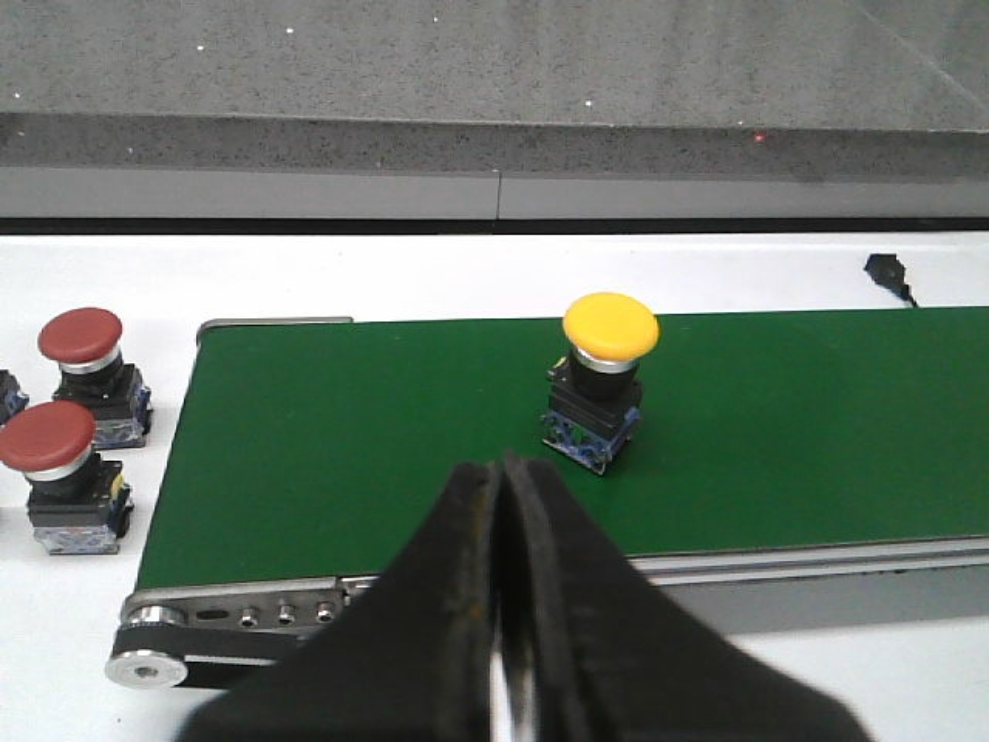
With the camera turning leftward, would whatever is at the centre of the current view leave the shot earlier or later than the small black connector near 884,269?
later

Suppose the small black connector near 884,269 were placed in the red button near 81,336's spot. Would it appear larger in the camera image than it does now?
yes

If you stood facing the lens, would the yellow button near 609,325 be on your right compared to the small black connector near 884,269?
yes

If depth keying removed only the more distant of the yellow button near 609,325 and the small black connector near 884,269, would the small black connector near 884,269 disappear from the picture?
yes

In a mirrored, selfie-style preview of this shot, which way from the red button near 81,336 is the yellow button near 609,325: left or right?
left

